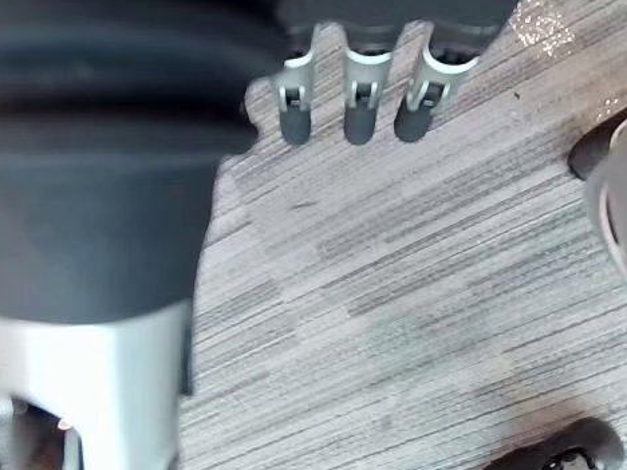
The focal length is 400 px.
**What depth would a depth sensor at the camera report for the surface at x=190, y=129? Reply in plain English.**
The photo places the surface at x=190, y=129 at a depth of 6.3 centimeters.

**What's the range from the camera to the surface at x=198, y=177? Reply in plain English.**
The distance from the camera to the surface at x=198, y=177 is 7.2 centimeters.

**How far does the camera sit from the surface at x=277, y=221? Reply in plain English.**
The surface at x=277, y=221 appears at a camera distance of 61.7 centimeters.

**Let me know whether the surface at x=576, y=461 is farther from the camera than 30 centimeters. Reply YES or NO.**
YES

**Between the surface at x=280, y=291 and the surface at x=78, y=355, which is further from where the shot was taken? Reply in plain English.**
Checking the surface at x=78, y=355 against the surface at x=280, y=291, the farther from the camera turns out to be the surface at x=280, y=291.

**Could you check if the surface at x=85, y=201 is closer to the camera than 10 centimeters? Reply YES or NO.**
YES

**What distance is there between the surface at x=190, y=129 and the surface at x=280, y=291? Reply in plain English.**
The vector from the surface at x=190, y=129 to the surface at x=280, y=291 has a length of 55.2 centimeters.

